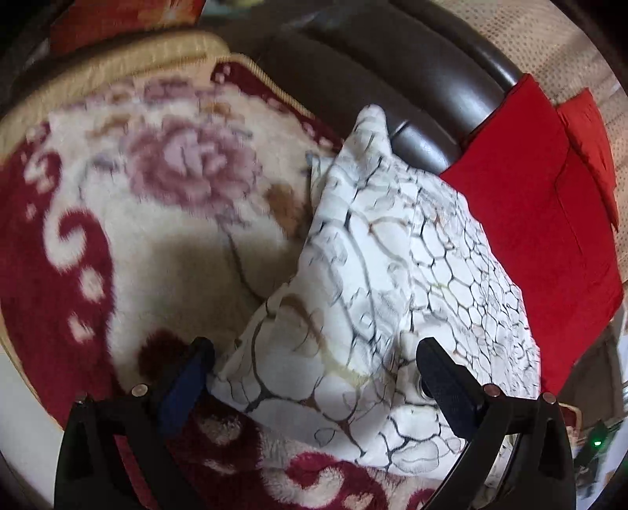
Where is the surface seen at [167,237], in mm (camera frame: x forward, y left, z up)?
(138, 96, 21)

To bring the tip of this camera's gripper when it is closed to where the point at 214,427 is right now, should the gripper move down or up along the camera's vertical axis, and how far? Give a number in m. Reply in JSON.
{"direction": "down", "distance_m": 0.052}

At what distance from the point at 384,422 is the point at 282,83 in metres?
0.526

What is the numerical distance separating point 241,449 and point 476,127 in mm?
593

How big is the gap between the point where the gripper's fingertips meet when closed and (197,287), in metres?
0.075

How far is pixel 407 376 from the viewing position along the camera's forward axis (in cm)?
12.7

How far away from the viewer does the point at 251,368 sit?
3.90 inches

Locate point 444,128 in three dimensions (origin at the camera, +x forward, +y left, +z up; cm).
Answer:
(36.2, -25.8, 27.7)

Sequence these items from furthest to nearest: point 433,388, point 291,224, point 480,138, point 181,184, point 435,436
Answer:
point 480,138 > point 291,224 > point 181,184 > point 435,436 > point 433,388

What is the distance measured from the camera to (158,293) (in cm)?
12.1

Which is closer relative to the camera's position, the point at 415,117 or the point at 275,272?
the point at 275,272

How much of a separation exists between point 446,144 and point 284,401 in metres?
0.463

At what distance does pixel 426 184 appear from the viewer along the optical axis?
24.5 cm

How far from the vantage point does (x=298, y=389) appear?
0.097 m

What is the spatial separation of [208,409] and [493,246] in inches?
18.87

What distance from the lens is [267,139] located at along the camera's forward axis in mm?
251

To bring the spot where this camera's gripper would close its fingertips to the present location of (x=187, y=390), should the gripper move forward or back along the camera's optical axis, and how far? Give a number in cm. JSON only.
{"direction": "back", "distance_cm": 5.3}

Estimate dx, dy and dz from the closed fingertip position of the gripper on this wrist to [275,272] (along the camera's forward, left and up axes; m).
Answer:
(0.042, 0.027, 0.032)

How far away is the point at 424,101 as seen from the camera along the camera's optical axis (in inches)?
14.05

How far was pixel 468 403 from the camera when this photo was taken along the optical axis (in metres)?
0.062

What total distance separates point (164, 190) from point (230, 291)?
9.5 cm

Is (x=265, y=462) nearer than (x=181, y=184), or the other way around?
(x=265, y=462)

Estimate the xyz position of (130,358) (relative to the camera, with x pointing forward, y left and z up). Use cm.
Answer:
(9.5, 9.7, -4.8)

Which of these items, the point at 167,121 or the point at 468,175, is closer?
the point at 167,121

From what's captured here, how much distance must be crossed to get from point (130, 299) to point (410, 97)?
0.527 m

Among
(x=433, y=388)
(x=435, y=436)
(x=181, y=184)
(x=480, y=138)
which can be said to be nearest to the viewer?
(x=433, y=388)

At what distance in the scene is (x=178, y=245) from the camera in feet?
0.460
